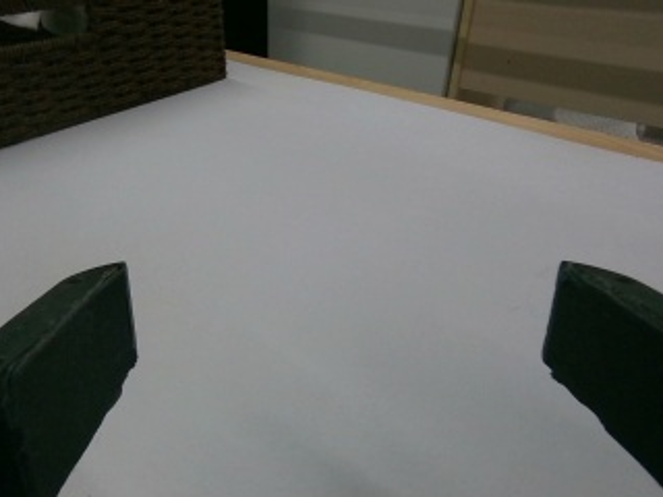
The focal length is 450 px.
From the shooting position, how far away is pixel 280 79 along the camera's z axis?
0.497m

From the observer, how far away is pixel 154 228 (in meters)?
0.255

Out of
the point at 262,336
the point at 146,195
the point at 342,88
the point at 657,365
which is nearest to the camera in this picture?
the point at 657,365

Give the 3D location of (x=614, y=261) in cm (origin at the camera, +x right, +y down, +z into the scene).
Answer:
(14.8, 0.7, 24.6)

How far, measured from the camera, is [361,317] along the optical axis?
0.666ft

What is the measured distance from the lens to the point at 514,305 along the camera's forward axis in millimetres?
214

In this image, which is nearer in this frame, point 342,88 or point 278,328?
point 278,328

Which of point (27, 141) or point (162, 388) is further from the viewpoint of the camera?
point (27, 141)

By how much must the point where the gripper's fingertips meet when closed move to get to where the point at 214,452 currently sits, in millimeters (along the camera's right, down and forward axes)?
(-40, 61, 36)

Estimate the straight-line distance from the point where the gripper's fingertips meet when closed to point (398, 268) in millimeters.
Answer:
125

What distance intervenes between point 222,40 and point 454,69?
1.139 meters

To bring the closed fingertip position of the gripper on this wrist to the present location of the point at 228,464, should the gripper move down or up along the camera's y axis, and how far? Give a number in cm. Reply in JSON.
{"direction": "down", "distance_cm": 6.3}

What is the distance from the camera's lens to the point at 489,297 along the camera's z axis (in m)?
0.218

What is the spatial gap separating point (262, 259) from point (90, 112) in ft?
0.869

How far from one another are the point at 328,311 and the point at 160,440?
88 millimetres

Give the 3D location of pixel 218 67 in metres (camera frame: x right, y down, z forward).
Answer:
(-0.124, -0.198, 0.481)

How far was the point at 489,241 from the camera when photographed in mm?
256

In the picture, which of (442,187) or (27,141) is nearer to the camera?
(442,187)

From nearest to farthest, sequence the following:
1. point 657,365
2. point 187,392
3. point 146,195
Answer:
1. point 657,365
2. point 187,392
3. point 146,195

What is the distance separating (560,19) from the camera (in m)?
1.221

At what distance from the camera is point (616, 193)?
12.04 inches

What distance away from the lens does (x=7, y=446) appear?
0.055 m

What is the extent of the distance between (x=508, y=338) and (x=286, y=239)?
12.2cm

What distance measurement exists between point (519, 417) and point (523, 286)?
7.7 cm

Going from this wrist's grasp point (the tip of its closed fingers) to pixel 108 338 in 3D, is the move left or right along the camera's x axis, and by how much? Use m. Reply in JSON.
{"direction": "left", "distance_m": 0.041}

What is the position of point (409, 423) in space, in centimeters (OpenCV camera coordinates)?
(2.7, 6.2, 16.2)

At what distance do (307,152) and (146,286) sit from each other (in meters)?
0.175
